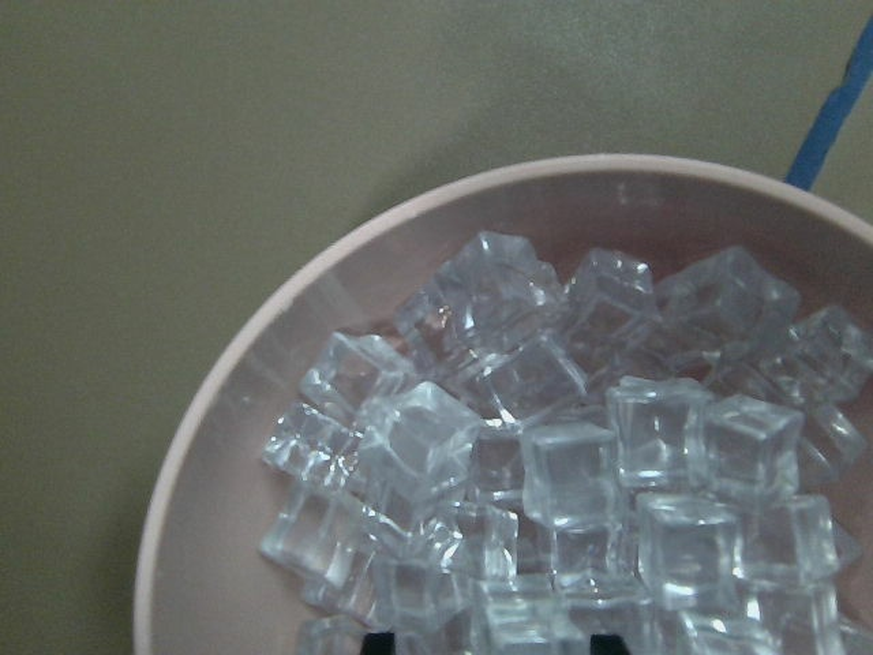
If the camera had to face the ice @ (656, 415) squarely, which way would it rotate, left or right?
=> Right
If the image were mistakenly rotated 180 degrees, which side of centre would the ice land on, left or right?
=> Left
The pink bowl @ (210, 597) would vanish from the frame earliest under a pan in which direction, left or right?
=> Right
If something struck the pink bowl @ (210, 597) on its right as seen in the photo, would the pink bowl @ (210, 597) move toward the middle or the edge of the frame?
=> The edge
